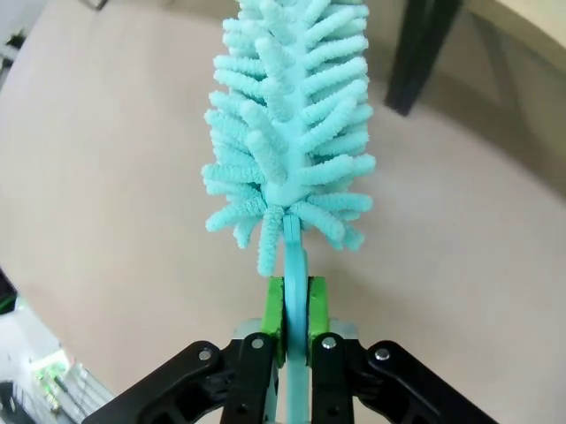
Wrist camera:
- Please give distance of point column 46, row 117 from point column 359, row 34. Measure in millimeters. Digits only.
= 413
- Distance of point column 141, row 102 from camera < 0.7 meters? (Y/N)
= Y.
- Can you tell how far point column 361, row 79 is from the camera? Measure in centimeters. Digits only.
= 11.3
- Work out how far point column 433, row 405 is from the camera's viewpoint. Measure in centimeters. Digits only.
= 7.2
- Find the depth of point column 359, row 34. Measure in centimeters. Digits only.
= 11.8
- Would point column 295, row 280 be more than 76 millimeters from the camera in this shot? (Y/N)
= Y.
